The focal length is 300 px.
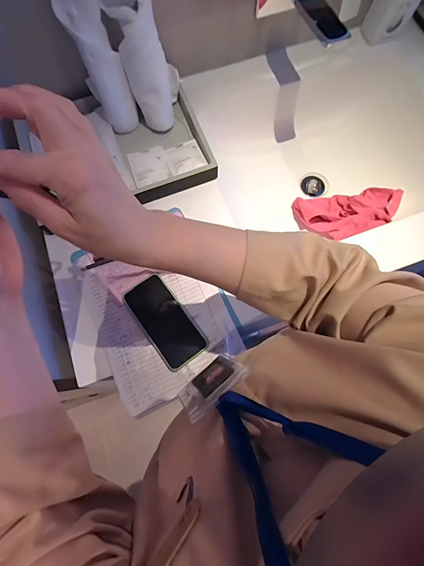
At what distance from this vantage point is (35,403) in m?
0.254

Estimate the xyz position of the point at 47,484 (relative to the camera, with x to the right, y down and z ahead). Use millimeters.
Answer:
(-131, 159, 241)

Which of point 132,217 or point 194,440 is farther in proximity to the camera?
point 194,440

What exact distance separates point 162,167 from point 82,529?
0.553m

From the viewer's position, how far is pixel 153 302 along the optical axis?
1.716 feet

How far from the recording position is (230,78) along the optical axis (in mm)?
730

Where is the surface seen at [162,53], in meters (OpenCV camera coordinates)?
(-0.086, -0.395, 0.526)

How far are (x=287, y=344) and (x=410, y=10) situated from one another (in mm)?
782

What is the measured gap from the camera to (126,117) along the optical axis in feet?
1.977

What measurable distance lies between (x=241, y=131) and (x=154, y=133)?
27.2cm

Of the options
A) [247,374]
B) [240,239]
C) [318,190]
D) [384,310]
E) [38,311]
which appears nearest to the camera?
[384,310]

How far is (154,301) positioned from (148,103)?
1.229 feet

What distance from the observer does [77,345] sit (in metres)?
0.520

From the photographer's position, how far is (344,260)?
28.9cm

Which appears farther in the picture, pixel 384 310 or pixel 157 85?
pixel 157 85

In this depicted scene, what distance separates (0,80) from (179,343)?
1.864 ft

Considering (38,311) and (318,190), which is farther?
(318,190)

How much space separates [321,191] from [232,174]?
0.885 feet

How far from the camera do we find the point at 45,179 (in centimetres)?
19.4

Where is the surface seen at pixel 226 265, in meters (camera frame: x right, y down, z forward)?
(0.013, -0.015, 0.270)

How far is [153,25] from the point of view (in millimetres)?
495

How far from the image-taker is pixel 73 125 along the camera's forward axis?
0.680ft

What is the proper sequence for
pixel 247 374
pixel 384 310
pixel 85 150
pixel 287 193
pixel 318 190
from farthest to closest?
1. pixel 287 193
2. pixel 318 190
3. pixel 247 374
4. pixel 384 310
5. pixel 85 150
